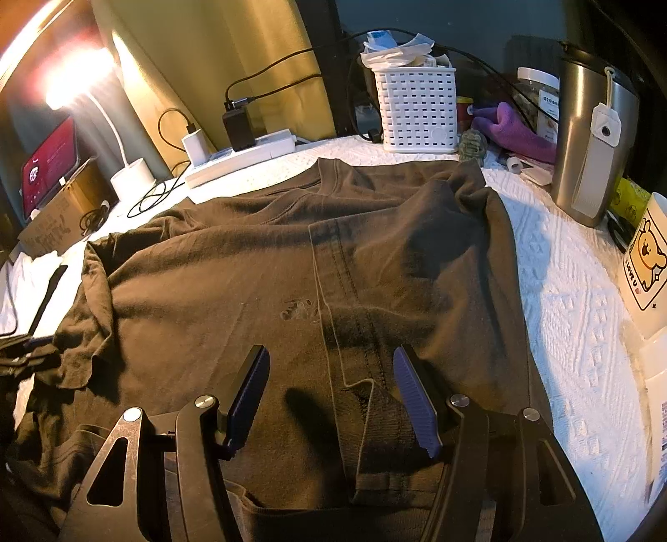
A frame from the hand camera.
Input: Is it pixel column 304, row 412 or pixel column 231, row 260 that's farther from the camera?
Output: Pixel column 231, row 260.
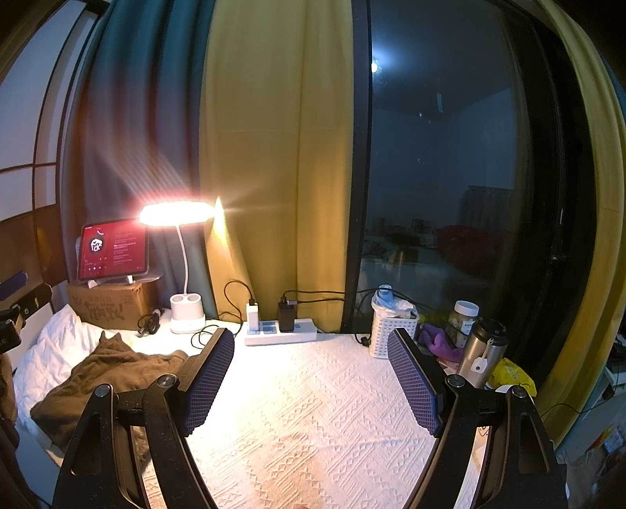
Input: Is it pixel column 363, row 193 or pixel column 332, row 111 that's farther from the camera?
Output: Pixel column 363, row 193.
